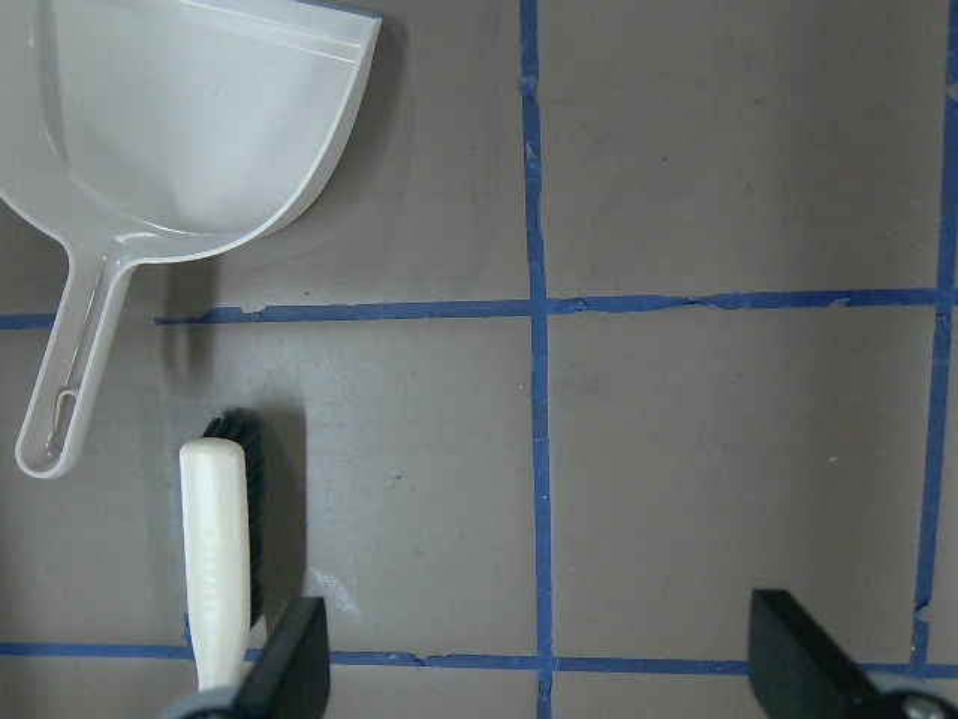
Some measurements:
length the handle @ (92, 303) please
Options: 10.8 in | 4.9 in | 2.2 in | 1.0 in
4.9 in

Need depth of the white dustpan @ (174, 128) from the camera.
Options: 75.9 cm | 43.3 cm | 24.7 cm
43.3 cm

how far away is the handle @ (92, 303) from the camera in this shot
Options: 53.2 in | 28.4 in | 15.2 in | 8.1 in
15.2 in

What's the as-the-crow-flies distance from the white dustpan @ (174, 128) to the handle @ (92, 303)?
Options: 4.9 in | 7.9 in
4.9 in

